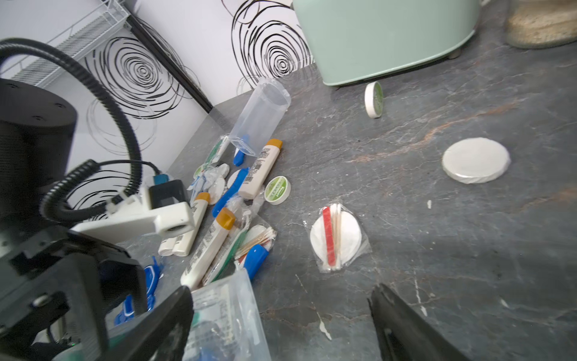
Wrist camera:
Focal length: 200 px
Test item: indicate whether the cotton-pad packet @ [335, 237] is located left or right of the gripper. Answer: Easy: right.
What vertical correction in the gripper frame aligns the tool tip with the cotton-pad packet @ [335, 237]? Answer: The gripper should go 6.6cm down.
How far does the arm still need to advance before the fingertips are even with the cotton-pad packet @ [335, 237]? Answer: 11.2cm ahead.
